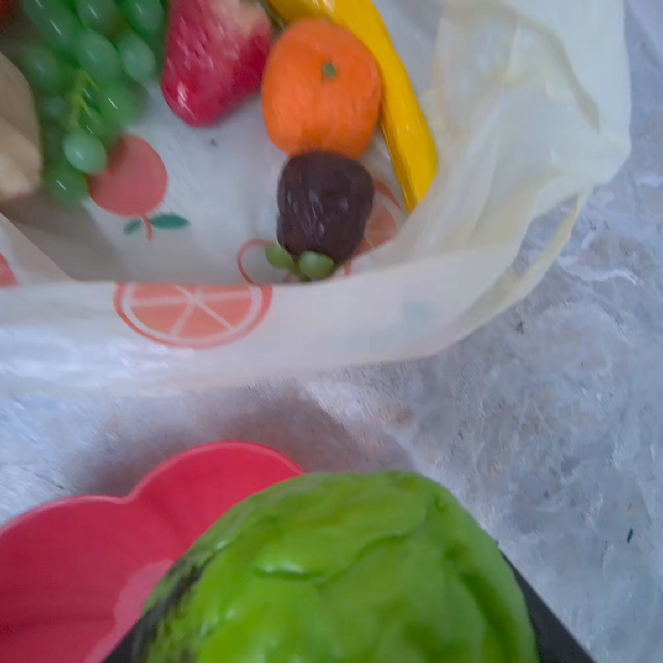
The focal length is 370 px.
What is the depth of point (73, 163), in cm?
19.0
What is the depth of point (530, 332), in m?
0.291
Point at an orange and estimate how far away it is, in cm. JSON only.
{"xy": [322, 88], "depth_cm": 20.0}
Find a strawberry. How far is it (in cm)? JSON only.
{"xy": [219, 37], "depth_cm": 18.8}
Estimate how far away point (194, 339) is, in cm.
14.3
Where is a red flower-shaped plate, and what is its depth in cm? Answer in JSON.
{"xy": [46, 597], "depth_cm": 17.7}
